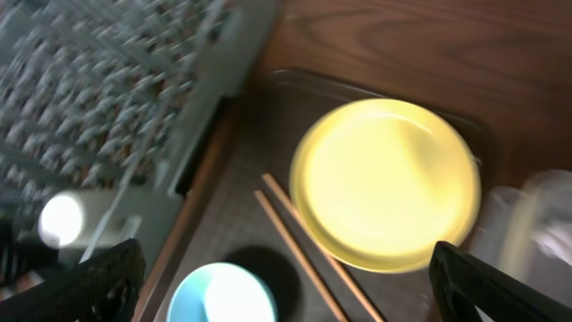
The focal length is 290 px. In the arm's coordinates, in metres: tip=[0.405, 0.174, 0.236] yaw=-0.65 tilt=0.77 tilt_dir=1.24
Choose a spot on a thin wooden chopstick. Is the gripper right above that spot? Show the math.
Thin wooden chopstick: pixel (324, 292)
Spot straight below the gripper: (347, 253)
Error right in the image ≈ -0.027 m
Error up in the image ≈ -0.041 m
Image right, in the arm's axes = (cos(yaw), sin(yaw)) = (cos(-0.65), sin(-0.65)) = (0.796, -0.605)
Image up, in the arm's axes = (-sin(yaw), cos(yaw)) = (0.605, 0.796)
Move = error right * image right + error up * image up = -0.027 * (0.796, -0.605) + (-0.041) * (0.605, 0.796) = (-0.046, -0.016) m
Goal = tip + move = (0.405, 0.174) + (-0.046, -0.016) = (0.359, 0.158) m
Distance to move = sqrt((-0.046)^2 + (-0.016)^2) = 0.049 m
Lined up (within 0.02 m)? 0.049 >= 0.02, so no
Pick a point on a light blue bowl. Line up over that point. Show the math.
Light blue bowl: pixel (221, 294)
Spot straight below the gripper: (347, 253)
Error right in the image ≈ -0.149 m
Error up in the image ≈ -0.049 m
Image right, in the arm's axes = (cos(yaw), sin(yaw)) = (cos(-0.65), sin(-0.65)) = (0.796, -0.605)
Image up, in the arm's axes = (-sin(yaw), cos(yaw)) = (0.605, 0.796)
Move = error right * image right + error up * image up = -0.149 * (0.796, -0.605) + (-0.049) * (0.605, 0.796) = (-0.148, 0.051) m
Goal = tip + move = (0.405, 0.174) + (-0.148, 0.051) = (0.257, 0.225) m
Distance to move = sqrt((-0.148)^2 + 0.051^2) = 0.157 m
Lined up already (within 0.02 m)? 0.157 >= 0.02, so no
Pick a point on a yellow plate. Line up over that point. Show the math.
Yellow plate: pixel (386, 184)
Spot straight below the gripper: (347, 253)
Error right in the image ≈ 0.046 m
Error up in the image ≈ 0.074 m
Image right, in the arm's axes = (cos(yaw), sin(yaw)) = (cos(-0.65), sin(-0.65)) = (0.796, -0.605)
Image up, in the arm's axes = (-sin(yaw), cos(yaw)) = (0.605, 0.796)
Move = error right * image right + error up * image up = 0.046 * (0.796, -0.605) + 0.074 * (0.605, 0.796) = (0.081, 0.031) m
Goal = tip + move = (0.405, 0.174) + (0.081, 0.031) = (0.486, 0.205) m
Distance to move = sqrt(0.081^2 + 0.031^2) = 0.087 m
Lined up already (within 0.02 m)? 0.087 >= 0.02, so no
